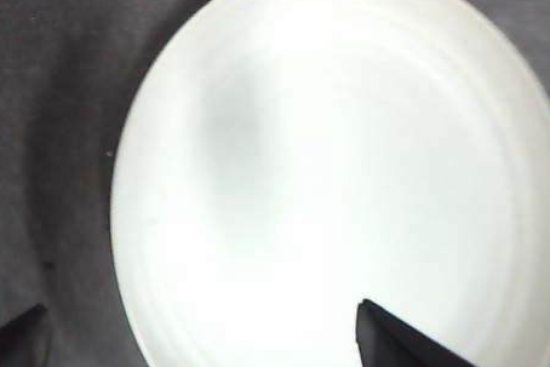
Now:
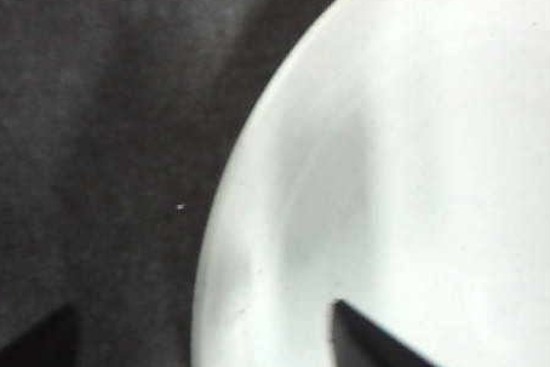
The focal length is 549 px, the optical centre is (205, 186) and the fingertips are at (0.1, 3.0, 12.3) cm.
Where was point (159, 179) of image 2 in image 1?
[94, 136]
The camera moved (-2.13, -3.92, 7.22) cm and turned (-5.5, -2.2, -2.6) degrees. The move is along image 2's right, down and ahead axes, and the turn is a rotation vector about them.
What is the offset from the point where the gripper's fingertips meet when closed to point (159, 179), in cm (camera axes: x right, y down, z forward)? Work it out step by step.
Match in image 1: (94, 136)
Lens distortion: small
Without the rotation = (94, 136) rotated by (5.5, 2.2, 2.6) degrees = (118, 78)
Disparity in y = 78 − 179 = -101 px
Pixels from centre = 78 − 186 = -108 px
Depth = (focal length × move down − pixels from centre × move ahead) ÷ disparity = (549 × (-3.92) − (-108) × 7.22) ÷ (-101) = (-2152.08 − (-779.76)) ÷ (-101) = -1372.32 ÷ (-101) = 13.6 cm
Right of the camera = (x − centre x) × depth ÷ focal length = (159 − 205) × 13.6 ÷ 549 = -1.1 cm
Down from the camera = (y − centre y) × depth ÷ focal length = (179 − 186) × 13.6 ÷ 549 = -0.2 cm
From the fingertips = (right, down, depth) − fingertips = (-1.1, -0.2, 13.6) − (0.1, 3.0, 12.3) = (-1.2, -3.2, 1.3) cm
Would the fingertips close on that exact spot? no
